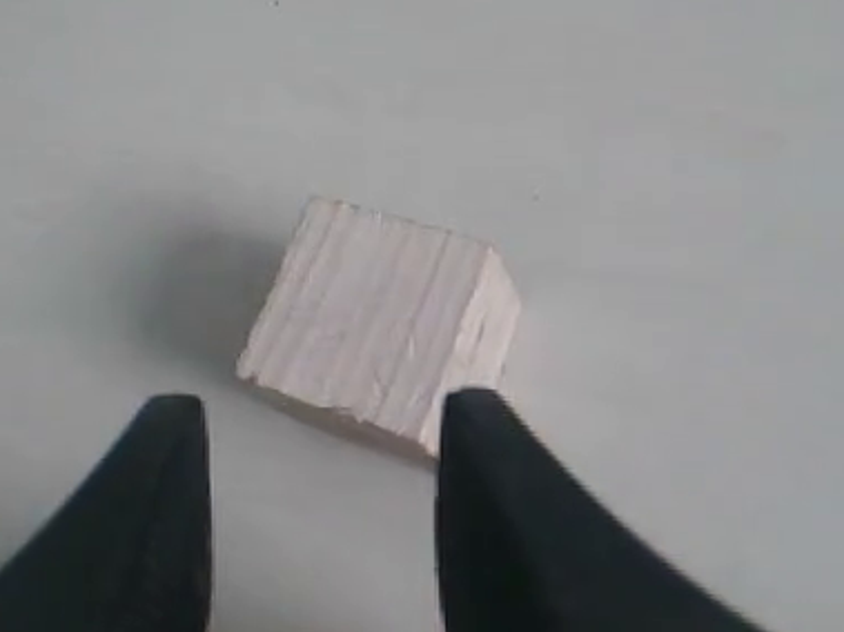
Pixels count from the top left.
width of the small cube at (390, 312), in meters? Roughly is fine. I'd put it at 0.06 m.
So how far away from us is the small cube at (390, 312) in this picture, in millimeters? Somewhere near 261 mm.
